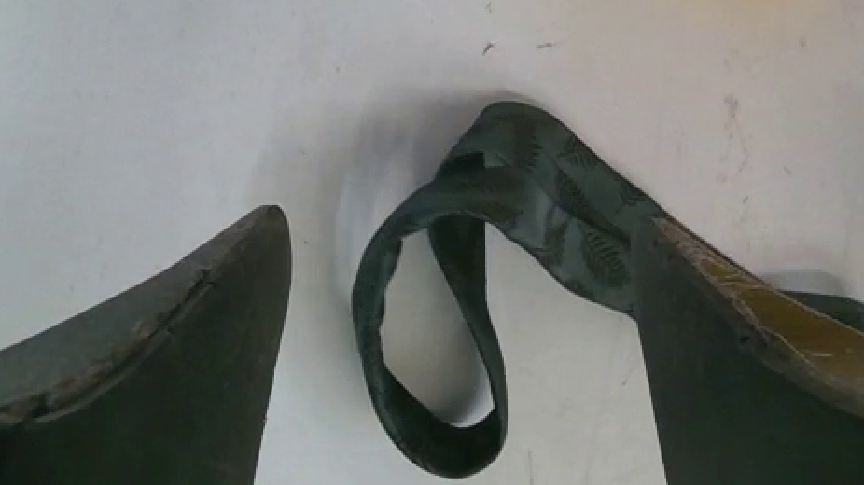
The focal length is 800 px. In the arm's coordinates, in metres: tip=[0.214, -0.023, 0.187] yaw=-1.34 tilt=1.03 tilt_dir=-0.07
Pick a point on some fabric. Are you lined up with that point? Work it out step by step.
Fabric: at (523, 181)
Going straight down, the gripper lands at: (246, 214)
Error right in the image ≈ 0.110 m
Error up in the image ≈ 0.013 m
Image right, in the arm's axes = (cos(yaw), sin(yaw)) = (cos(-1.34), sin(-1.34)) = (0.229, -0.973)
Image up, in the arm's axes = (-sin(yaw), cos(yaw)) = (0.973, 0.229)
Move = error right × image right + error up × image up = 0.110 × (0.229, -0.973) + 0.013 × (0.973, 0.229) = (0.038, -0.104) m
Target = tip + move = (0.214, -0.023) + (0.038, -0.104) = (0.252, -0.127) m
Length of the move = √(0.038² + (-0.104)²) = 0.111 m
Lined up (within 0.02 m)? 0.111 ≥ 0.02, so no
